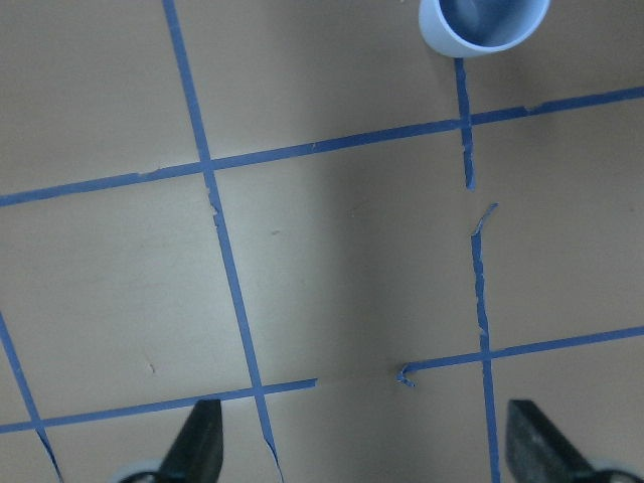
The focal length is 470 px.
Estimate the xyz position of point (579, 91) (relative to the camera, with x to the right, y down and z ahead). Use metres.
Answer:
(0.227, -0.136, 0.416)

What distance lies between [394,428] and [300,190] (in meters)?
0.273

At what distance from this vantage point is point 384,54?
406 mm

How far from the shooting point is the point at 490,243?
0.450 metres

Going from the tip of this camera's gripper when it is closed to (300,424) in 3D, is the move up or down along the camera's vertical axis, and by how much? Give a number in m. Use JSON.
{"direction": "down", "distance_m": 0.135}

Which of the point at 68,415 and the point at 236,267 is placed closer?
the point at 236,267

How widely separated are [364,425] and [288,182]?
10.62 inches

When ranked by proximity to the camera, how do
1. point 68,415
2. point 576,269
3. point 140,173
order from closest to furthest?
1. point 140,173
2. point 576,269
3. point 68,415

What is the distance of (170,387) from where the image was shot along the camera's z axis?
48.4 centimetres

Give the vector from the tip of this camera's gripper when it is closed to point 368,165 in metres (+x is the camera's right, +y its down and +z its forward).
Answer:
(0.028, -0.129, 0.269)

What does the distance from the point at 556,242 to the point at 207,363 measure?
0.367m

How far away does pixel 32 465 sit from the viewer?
1.654 feet

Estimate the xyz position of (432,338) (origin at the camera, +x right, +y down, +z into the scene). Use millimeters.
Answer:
(109, 97, 474)

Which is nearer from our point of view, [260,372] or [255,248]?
[255,248]

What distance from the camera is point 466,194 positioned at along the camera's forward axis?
438mm

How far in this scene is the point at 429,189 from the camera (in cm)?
43.6

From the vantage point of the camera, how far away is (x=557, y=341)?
18.80 inches

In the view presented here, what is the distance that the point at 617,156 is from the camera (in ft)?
1.413

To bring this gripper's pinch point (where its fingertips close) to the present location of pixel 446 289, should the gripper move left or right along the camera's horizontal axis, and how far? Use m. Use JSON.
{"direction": "right", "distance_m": 0.108}

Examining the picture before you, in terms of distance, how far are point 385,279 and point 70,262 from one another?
11.99 inches

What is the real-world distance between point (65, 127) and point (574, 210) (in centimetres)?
47.5

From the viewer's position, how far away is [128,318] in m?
0.464

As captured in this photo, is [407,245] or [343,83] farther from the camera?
[407,245]

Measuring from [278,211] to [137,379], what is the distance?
0.756 ft

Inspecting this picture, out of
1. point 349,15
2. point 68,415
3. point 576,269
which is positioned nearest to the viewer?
point 349,15

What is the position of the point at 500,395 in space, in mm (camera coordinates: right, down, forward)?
(185, 161, 492)

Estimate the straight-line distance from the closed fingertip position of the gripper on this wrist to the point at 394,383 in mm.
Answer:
343
